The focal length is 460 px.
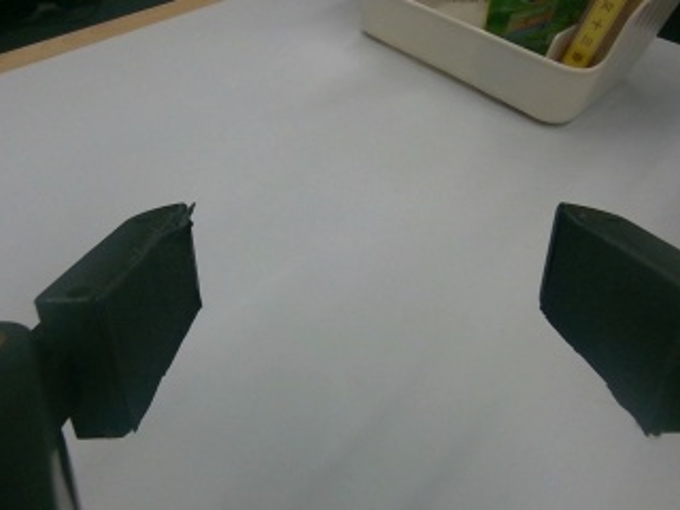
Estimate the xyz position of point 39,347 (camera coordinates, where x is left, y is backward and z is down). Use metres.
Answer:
(0.044, -0.067, 0.014)

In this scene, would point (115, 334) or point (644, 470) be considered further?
point (644, 470)

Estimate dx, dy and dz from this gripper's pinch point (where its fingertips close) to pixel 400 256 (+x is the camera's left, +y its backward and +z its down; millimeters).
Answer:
(-29, -153, 5)

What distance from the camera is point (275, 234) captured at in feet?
0.873

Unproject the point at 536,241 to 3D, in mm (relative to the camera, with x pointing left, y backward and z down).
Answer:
(-117, -273, -8)

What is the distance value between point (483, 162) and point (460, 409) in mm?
180

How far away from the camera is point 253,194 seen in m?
0.287

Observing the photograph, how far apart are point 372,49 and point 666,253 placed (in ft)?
1.258

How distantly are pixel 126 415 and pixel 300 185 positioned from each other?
9.08 inches

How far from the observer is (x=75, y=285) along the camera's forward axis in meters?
0.071

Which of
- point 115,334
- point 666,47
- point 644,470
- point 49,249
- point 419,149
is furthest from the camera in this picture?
point 666,47

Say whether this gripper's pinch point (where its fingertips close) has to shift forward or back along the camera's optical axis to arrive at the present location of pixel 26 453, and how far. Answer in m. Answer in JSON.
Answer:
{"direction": "back", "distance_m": 0.058}

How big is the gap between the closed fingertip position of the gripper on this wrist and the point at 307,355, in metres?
0.124

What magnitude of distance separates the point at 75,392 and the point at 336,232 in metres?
0.206

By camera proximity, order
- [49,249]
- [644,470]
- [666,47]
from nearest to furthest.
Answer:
[644,470], [49,249], [666,47]

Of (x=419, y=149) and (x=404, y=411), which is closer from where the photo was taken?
(x=404, y=411)

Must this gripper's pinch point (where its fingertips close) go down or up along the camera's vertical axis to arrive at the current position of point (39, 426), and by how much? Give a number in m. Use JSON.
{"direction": "down", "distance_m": 0.024}

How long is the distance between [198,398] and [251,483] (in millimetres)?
44

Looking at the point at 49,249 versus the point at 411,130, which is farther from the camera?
the point at 411,130

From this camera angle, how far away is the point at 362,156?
317mm

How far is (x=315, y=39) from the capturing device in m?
0.423

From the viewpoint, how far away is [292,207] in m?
0.281

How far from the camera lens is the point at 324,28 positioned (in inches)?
17.16

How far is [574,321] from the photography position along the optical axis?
0.092 metres

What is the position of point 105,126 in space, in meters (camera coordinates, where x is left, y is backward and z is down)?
(0.166, -0.325, -0.091)

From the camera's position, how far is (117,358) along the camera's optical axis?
0.071m

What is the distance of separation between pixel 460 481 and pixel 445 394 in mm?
37
